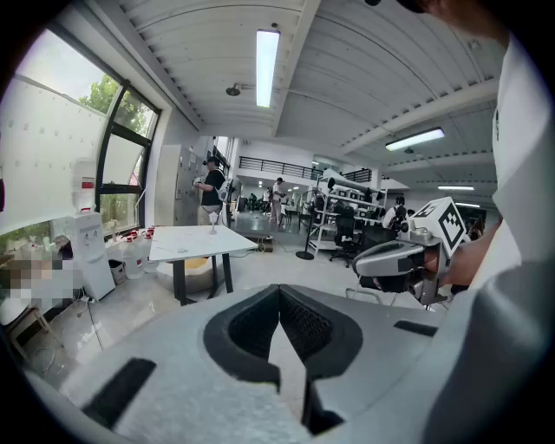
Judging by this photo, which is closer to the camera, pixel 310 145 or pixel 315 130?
pixel 315 130

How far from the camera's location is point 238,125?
2813 mm

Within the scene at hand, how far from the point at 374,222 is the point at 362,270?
4.092 meters

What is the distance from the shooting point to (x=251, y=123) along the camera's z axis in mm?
2766

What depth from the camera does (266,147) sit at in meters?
5.102

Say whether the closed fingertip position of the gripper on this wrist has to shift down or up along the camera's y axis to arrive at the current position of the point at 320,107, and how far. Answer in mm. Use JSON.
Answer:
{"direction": "up", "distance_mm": 2103}

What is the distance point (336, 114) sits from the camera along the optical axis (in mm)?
1936

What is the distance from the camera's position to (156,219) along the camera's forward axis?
1.819 m

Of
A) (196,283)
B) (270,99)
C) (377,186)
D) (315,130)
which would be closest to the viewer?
(196,283)

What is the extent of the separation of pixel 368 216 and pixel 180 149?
14.979ft

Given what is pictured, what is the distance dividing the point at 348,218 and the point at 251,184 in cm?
414.7

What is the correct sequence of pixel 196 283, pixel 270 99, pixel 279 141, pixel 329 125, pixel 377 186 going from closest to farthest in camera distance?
pixel 196 283, pixel 270 99, pixel 329 125, pixel 279 141, pixel 377 186

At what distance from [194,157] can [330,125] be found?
2.939 m

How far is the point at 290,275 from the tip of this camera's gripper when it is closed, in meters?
2.133

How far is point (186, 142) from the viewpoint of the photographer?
2359mm

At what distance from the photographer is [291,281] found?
187.8 cm

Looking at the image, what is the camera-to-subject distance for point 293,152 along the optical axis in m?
5.235

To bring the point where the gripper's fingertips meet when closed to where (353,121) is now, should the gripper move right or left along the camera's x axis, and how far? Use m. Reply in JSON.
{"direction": "right", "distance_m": 1.523}

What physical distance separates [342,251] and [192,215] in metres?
3.655

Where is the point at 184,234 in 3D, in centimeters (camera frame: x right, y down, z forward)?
(-75.8, 11.6, 94.0)

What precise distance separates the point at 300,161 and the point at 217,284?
215.36 inches

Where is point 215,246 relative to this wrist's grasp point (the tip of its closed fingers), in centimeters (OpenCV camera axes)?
(-42.1, 12.4, 71.5)

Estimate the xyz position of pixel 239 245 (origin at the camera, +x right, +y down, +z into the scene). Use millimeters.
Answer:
(-267, 184, 916)

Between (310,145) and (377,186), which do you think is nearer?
(310,145)

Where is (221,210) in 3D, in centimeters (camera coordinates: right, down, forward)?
(-94.3, -17.4, 213.2)

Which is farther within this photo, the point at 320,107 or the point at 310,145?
the point at 310,145

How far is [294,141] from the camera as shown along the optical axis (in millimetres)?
3105
